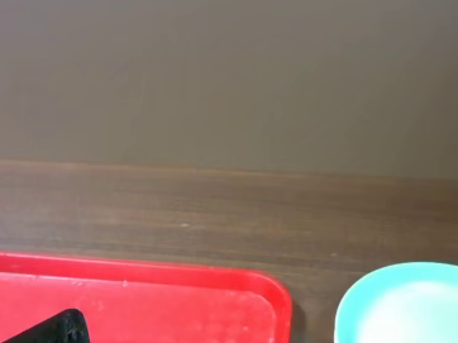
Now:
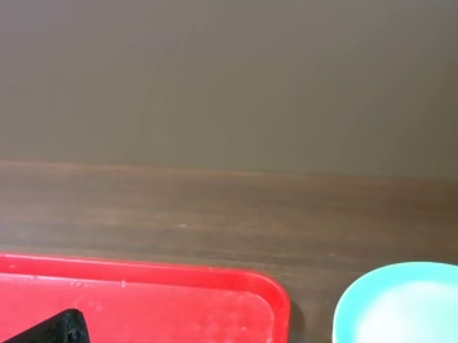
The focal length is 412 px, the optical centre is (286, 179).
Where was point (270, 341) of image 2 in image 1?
[271, 341]
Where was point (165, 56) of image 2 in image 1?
[167, 56]
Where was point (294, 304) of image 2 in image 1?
[295, 304]
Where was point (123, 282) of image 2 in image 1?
[125, 282]
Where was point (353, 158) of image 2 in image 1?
[355, 158]
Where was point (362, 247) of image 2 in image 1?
[364, 247]
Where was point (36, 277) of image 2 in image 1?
[38, 277]
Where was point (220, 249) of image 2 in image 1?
[222, 249]
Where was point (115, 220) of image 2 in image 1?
[117, 220]
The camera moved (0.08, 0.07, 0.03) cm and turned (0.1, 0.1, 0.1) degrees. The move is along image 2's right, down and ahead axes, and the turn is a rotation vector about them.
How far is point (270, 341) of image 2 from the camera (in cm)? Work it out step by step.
Match in image 1: (271, 341)
Lens distortion: small
With the camera's turn undone = (271, 341) rotated by (-0.1, -0.1, -0.1) degrees = (271, 342)
Shift in x = 271 - 270 = 1 px, too small to triangulate
Depth by eye ~ 33.0 cm
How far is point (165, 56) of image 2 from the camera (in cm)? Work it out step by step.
Match in image 1: (167, 56)
Lens distortion: small
With the camera's turn undone = (167, 56) rotated by (-0.1, -0.1, -0.1) degrees = (166, 57)
Shift in x = 166 - 165 = 1 px, too small to triangulate
Depth by eye ~ 57.3 cm
